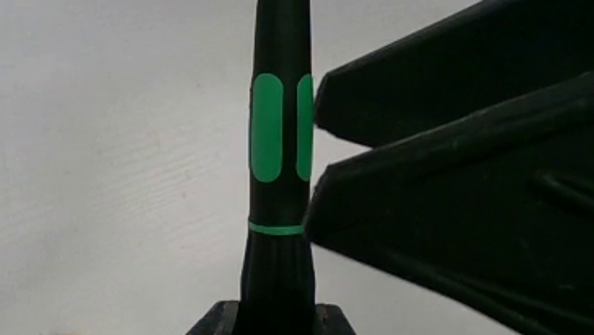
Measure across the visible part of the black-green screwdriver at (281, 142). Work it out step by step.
True span: about 1.2 cm
Opposite edges: (250, 141), (310, 143)
Span in pixels = sqrt((310 - 250)^2 + (143 - 141)^2) = 60 px
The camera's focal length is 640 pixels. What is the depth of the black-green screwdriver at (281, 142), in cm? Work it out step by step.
Depth = focal length * true span / span in pixels = 640 * 1.2 / 60 = 12.8 cm
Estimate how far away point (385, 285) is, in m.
0.365
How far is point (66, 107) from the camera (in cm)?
27.5
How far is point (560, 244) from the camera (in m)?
0.098
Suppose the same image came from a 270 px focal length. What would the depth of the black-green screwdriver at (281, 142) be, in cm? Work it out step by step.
Depth = focal length * true span / span in pixels = 270 * 1.2 / 60 = 5.4 cm
